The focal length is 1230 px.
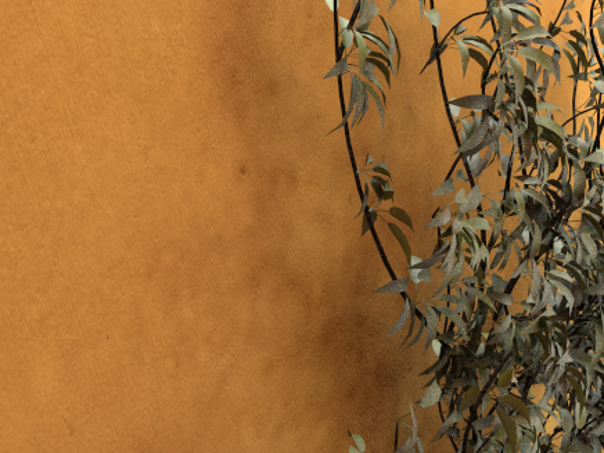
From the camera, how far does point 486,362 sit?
2.11 metres

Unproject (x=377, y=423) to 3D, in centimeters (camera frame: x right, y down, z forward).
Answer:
(14, 36, 225)

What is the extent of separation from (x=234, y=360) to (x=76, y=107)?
512 mm

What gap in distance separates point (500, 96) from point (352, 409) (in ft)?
2.21

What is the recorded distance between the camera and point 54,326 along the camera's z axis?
1.55m

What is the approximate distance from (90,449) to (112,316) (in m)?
0.18

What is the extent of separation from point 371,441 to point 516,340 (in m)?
0.33

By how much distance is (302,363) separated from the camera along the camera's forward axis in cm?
203

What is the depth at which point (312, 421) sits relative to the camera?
2.07 meters

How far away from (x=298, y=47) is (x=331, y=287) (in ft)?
1.36

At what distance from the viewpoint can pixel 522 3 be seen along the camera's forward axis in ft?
6.74

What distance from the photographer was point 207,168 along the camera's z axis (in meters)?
1.78

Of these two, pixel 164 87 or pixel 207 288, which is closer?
pixel 164 87

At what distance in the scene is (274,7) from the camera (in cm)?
190

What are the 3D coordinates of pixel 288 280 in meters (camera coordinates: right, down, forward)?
(-0.02, 0.09, 1.98)

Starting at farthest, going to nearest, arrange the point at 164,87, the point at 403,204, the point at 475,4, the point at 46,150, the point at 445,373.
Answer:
the point at 475,4, the point at 403,204, the point at 445,373, the point at 164,87, the point at 46,150

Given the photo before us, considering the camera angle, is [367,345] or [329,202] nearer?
[329,202]

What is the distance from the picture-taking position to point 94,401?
1617 mm

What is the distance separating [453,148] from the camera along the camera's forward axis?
2.43 metres

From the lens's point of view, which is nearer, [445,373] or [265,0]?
[265,0]

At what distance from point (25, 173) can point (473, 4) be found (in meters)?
1.24

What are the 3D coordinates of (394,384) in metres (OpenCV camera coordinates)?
(0.17, 0.30, 2.30)

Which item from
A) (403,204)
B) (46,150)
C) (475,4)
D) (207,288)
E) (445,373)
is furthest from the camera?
(475,4)
